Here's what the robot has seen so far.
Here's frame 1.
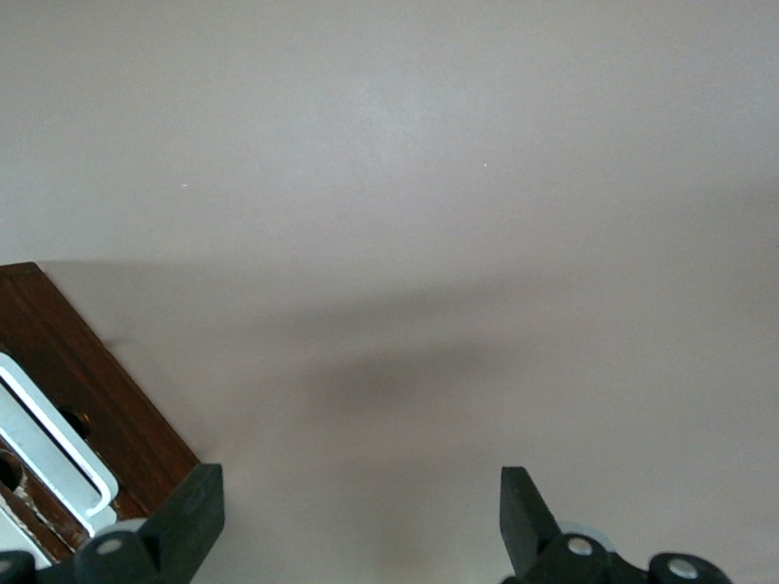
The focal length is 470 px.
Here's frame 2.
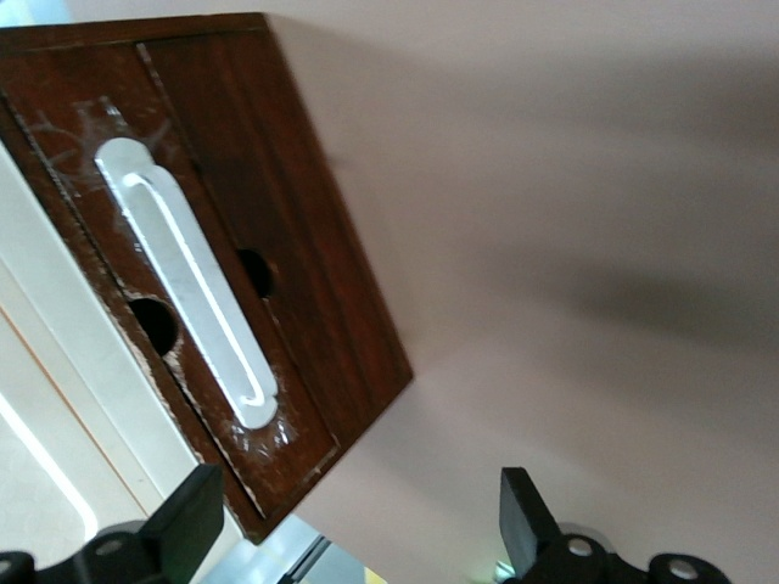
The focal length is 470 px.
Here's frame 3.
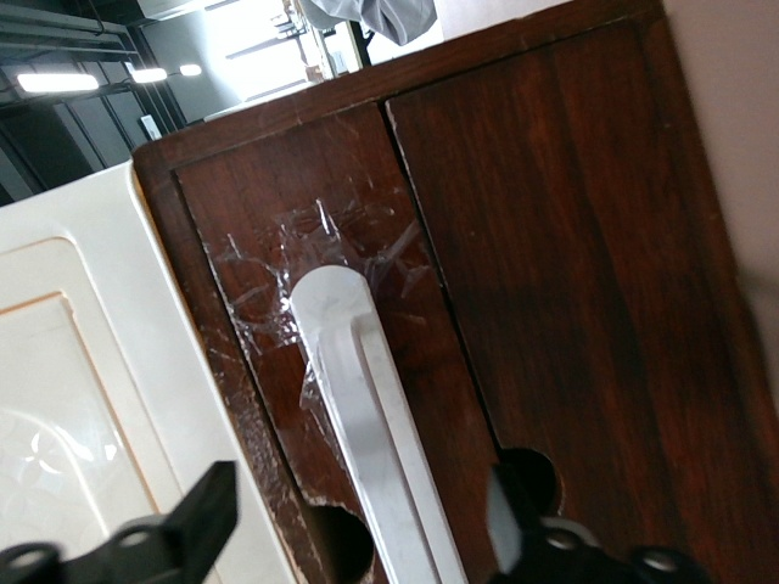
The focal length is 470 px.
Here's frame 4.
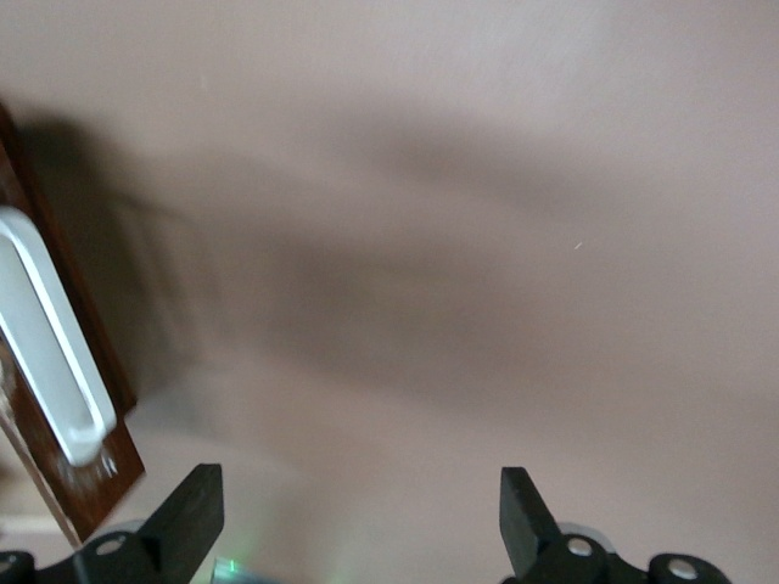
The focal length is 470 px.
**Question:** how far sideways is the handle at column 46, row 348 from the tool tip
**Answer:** 240 mm left

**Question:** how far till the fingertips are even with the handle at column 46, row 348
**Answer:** 181 mm

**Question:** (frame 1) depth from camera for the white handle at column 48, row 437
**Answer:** 407 mm

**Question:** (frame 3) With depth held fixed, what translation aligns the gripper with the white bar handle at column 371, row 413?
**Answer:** 5 mm right, 14 mm up

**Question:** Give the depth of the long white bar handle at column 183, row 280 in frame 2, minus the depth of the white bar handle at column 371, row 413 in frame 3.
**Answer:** 139 mm

